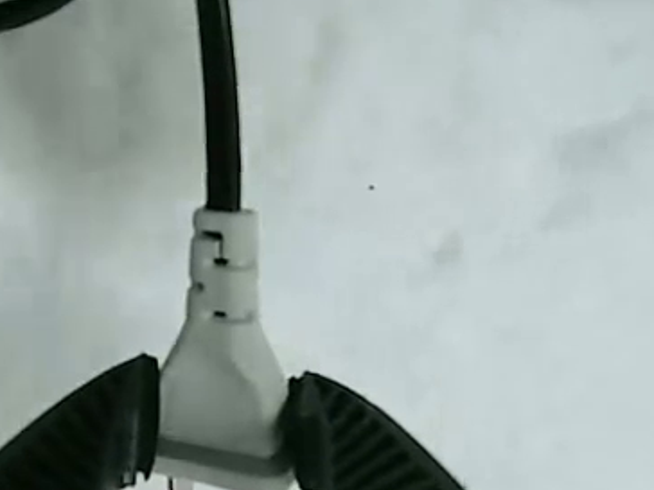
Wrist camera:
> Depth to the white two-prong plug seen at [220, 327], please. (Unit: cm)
Estimated at 11.8 centimetres.
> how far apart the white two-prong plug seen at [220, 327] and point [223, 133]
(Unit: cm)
I'd say 2.8 centimetres.
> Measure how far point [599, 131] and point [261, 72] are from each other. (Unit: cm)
It's about 6.5 centimetres.
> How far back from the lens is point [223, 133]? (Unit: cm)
It's 11.7 centimetres away.
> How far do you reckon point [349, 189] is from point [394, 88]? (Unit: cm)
The distance is about 2.1 centimetres.
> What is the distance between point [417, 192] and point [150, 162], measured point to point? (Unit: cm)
Approximately 5.3 centimetres.
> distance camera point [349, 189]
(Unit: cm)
Looks like 16.2 centimetres.
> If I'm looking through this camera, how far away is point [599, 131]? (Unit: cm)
It's roughly 16.3 centimetres from the lens.
